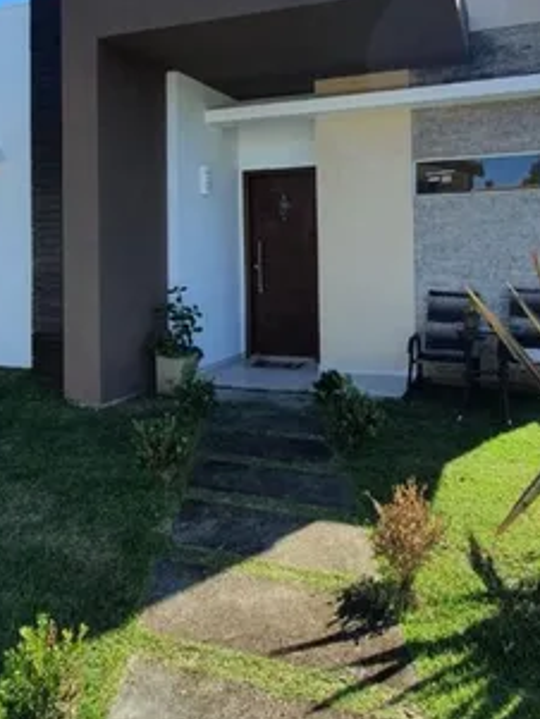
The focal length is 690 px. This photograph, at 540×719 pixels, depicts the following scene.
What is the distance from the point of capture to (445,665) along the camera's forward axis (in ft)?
11.6

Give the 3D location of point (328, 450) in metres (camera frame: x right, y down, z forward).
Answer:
(0.53, 0.75, 6.46)

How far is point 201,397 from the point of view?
739 centimetres

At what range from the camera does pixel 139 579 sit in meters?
4.43

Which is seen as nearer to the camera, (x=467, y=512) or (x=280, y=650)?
(x=280, y=650)

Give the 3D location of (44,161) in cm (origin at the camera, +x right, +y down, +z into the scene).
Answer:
(-314, -280, 928)

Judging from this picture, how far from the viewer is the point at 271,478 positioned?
5.89 m

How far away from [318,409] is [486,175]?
3703 millimetres

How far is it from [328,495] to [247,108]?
18.1 ft

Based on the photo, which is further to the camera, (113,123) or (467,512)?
(113,123)

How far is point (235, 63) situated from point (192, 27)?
1527 mm

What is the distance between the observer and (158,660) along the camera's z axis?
368cm

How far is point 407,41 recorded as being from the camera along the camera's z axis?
24.8ft

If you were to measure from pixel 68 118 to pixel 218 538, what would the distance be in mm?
4862

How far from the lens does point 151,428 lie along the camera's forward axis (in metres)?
5.93

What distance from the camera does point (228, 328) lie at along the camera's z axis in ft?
34.4

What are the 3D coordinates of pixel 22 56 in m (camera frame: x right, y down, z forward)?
(-3.53, -4.35, 9.25)

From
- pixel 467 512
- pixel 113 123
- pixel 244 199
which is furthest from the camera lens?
pixel 244 199

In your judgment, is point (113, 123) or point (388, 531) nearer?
point (388, 531)

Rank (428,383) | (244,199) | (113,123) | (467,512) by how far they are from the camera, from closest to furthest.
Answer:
1. (467,512)
2. (113,123)
3. (428,383)
4. (244,199)

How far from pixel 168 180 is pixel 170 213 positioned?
0.44m

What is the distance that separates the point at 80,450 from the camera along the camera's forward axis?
256 inches

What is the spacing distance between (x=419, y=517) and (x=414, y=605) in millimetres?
450
